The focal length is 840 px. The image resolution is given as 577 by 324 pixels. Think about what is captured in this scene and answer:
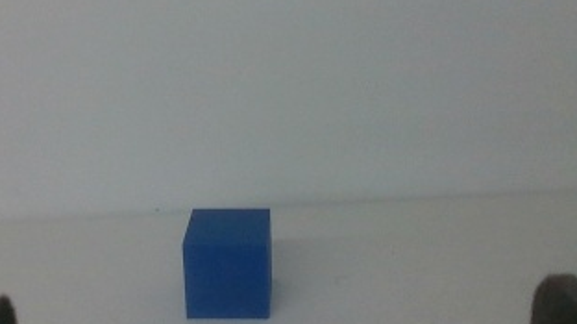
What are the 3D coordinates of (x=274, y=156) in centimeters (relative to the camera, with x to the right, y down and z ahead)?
(-1.1, -0.4, 65.7)

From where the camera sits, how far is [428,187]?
67.7cm

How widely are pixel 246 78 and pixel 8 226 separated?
0.222m

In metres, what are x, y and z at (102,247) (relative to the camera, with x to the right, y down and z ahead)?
(-0.138, 0.063, 0.619)

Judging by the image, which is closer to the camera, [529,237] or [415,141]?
[529,237]

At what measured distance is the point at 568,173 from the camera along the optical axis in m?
0.681

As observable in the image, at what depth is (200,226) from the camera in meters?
0.519

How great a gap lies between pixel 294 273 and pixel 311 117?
13.4 cm

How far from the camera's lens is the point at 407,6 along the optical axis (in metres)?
0.621

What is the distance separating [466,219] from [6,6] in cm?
37.7

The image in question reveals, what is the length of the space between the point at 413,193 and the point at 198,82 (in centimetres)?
19.4

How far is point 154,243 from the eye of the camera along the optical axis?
2.032ft

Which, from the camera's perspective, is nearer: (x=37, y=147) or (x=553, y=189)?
(x=37, y=147)

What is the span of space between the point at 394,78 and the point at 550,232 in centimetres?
15.9

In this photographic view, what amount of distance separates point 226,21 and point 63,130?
0.151 meters

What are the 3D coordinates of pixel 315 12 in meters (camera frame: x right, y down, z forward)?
(0.020, -0.111, 0.617)

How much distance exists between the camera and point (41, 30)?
606mm

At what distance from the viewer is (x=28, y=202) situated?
656mm

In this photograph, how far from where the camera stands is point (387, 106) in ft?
2.129

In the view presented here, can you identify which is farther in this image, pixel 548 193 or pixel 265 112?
pixel 548 193

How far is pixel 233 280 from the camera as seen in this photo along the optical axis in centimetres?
50.5
